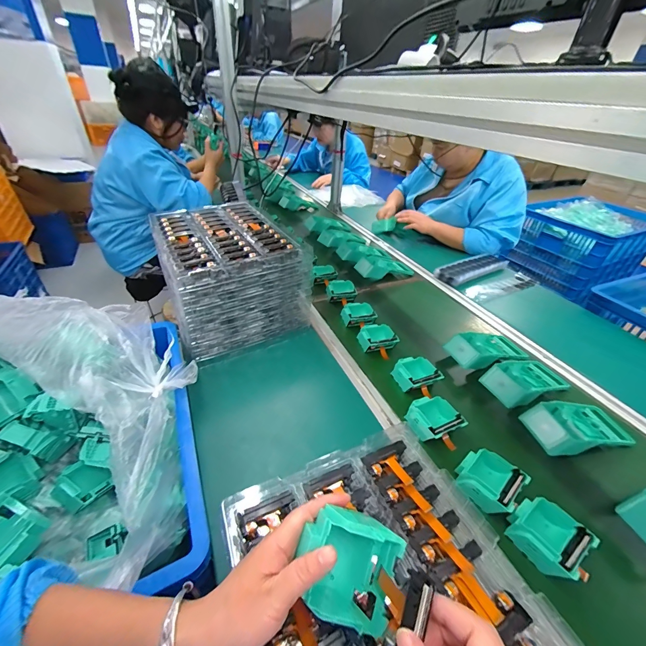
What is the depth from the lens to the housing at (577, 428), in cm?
54.9
